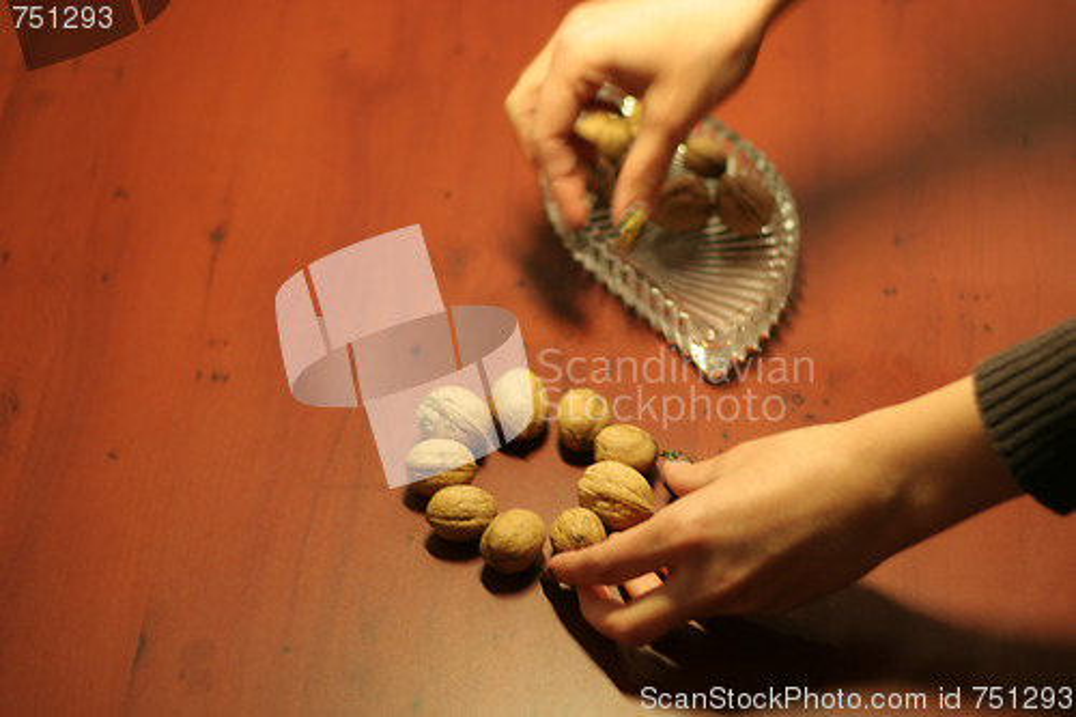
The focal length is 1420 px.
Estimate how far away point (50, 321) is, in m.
0.700
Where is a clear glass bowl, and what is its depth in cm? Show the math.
Pixel: (700, 265)
Edge pixels: (554, 227), (790, 287)
Size in pixels = sqrt((790 - 554)^2 + (287 - 227)^2) = 244 px
Actual size: about 12.0 cm
Depth = focal length * actual size / size in pixels = 1420 * 12.0 / 244 = 69.8 cm
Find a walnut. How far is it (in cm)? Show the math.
Pixel: (457, 418)
Edge pixels: (422, 401), (491, 436)
Size in pixels = sqrt((491 - 422)^2 + (436 - 401)^2) = 77 px
Actual size: about 3.5 cm
Depth = focal length * actual size / size in pixels = 1420 * 3.5 / 77 = 64.5 cm
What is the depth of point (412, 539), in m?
0.632
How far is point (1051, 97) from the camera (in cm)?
77.1
